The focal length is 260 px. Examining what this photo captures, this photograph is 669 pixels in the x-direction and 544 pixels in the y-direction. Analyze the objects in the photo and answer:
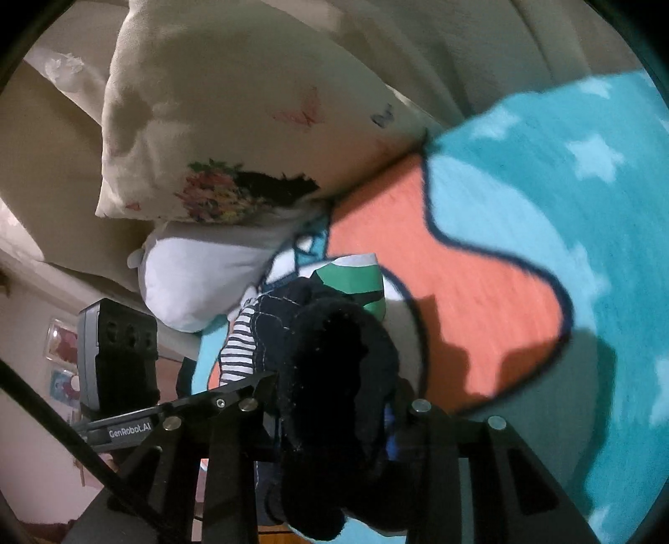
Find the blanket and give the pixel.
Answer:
[564,250]

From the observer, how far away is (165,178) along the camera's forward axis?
19.5 centimetres

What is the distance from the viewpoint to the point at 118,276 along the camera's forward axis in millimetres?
424

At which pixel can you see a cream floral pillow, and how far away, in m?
(234, 125), 0.161 m

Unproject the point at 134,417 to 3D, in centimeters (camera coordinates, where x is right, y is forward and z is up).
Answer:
(-9.5, 8.5, -6.3)

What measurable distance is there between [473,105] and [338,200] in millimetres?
204

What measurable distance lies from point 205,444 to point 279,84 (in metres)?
0.21

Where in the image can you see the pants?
(330,376)

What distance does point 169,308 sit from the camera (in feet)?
1.33

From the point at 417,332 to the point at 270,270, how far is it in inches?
10.29

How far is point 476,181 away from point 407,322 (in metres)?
0.13

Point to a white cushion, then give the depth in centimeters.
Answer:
(200, 275), 35.0 centimeters

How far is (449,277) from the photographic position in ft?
0.56

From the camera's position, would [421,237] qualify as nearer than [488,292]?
No

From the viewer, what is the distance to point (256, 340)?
151mm

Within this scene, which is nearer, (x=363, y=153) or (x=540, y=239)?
(x=540, y=239)

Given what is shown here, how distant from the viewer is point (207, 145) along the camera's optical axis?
0.17 meters

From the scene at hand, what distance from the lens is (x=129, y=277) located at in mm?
441

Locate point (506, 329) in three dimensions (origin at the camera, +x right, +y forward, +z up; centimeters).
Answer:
(10.8, 13.0, -2.6)

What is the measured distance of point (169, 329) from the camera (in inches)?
21.14

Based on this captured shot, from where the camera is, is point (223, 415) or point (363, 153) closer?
point (223, 415)
